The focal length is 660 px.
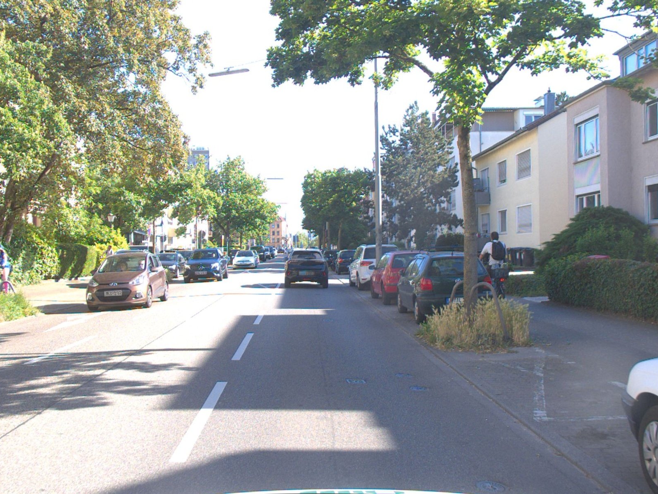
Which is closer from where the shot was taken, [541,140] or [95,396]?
[95,396]

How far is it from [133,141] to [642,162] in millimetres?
21412

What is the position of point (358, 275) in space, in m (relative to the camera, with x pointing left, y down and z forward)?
(-1.12, 1.04, 25.52)

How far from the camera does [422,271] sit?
13549mm

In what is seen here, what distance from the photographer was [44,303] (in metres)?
21.0

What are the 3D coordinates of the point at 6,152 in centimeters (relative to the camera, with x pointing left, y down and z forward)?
(726, -203, 1480)

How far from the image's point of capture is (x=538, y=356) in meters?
9.55

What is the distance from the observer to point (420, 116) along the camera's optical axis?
48512 millimetres

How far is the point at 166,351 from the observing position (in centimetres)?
1005

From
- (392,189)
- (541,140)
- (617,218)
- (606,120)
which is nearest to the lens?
(617,218)

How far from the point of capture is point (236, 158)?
73.4 meters

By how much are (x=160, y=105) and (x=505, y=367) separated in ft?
72.4

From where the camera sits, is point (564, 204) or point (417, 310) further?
point (564, 204)

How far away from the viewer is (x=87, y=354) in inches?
391

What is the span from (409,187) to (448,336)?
3691 centimetres

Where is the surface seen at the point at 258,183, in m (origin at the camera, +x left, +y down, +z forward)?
(7.93, -6.79, 74.78)

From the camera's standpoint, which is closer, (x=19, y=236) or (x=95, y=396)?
(x=95, y=396)

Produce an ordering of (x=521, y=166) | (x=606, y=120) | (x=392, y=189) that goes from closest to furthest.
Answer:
(x=606, y=120), (x=521, y=166), (x=392, y=189)

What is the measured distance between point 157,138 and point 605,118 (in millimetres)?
19552

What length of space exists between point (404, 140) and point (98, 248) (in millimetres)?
22321

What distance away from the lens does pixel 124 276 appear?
1806 cm

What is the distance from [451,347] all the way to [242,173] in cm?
6530

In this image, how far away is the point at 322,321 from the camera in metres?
14.4
